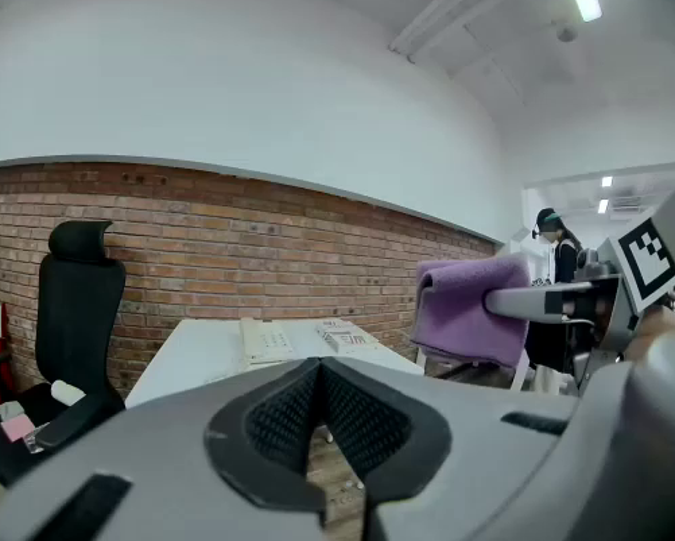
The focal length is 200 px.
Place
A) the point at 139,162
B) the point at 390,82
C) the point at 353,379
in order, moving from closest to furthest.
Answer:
1. the point at 353,379
2. the point at 139,162
3. the point at 390,82

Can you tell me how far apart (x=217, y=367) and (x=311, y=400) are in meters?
0.54

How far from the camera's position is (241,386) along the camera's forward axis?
74mm

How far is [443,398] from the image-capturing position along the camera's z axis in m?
0.07

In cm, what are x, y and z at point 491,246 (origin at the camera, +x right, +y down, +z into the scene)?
(182.2, -26.5, 212.9)

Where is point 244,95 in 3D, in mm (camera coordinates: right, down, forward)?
(-409, -804, 684)

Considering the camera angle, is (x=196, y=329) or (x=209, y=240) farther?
(x=209, y=240)

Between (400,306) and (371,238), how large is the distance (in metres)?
0.54

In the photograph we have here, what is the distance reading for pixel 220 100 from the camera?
638mm

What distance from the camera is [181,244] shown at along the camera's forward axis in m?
0.75

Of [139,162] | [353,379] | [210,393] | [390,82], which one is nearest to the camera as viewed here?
[210,393]

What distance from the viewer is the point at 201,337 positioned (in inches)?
25.07

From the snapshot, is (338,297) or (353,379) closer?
(353,379)

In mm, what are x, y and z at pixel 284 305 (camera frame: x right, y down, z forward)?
(-265, 181, 1006)

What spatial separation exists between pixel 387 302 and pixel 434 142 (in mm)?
1229

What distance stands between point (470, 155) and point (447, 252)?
3.122 feet

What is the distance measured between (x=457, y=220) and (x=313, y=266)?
120.0 centimetres

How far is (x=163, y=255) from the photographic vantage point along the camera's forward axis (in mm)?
713

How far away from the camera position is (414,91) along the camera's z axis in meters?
1.19

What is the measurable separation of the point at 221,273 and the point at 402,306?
1.16m

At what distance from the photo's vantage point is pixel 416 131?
3.962ft

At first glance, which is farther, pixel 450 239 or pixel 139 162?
pixel 450 239

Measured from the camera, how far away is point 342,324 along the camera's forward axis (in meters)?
0.94
